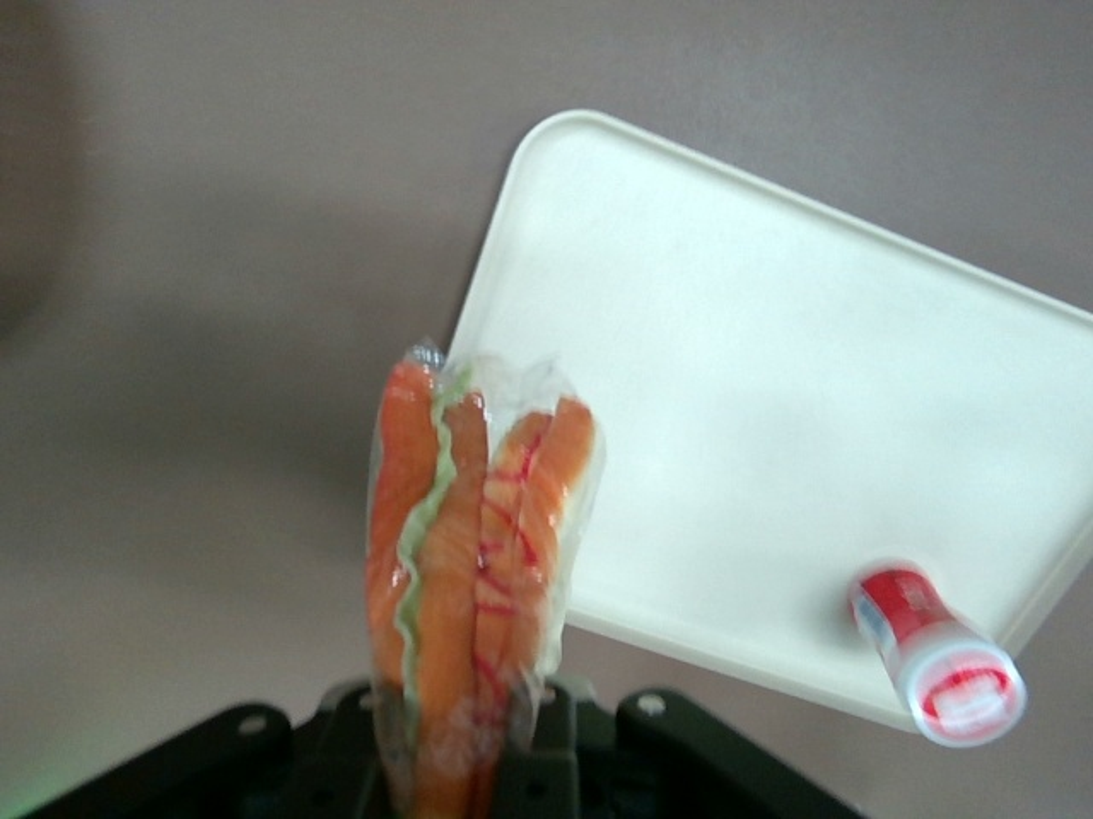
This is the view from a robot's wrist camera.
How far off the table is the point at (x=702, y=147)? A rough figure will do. Its height is 0 millimeters.
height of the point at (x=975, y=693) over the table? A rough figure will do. Its height is 78 millimeters.
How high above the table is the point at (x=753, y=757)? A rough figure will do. It's 276 millimeters up.
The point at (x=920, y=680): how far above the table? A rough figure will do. Its height is 71 millimeters.
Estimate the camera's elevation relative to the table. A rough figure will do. The camera is at 353 millimeters.
